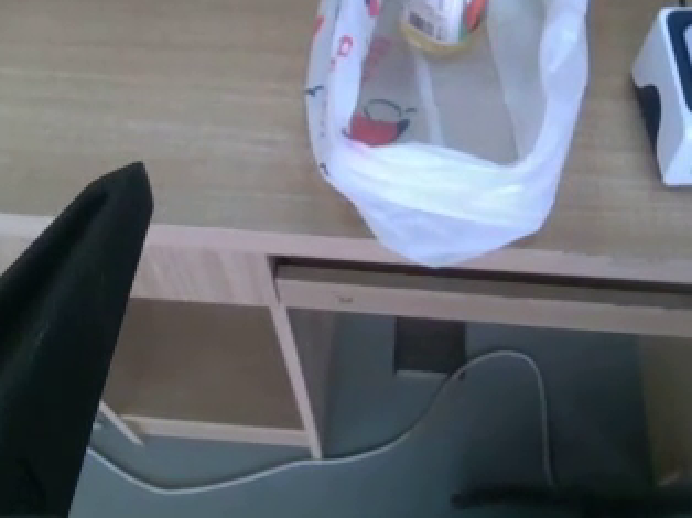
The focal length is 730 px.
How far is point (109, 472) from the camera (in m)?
1.100
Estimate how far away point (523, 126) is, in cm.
51.7
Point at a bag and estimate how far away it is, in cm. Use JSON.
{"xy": [466, 177], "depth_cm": 41.5}
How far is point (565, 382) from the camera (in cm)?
116.0
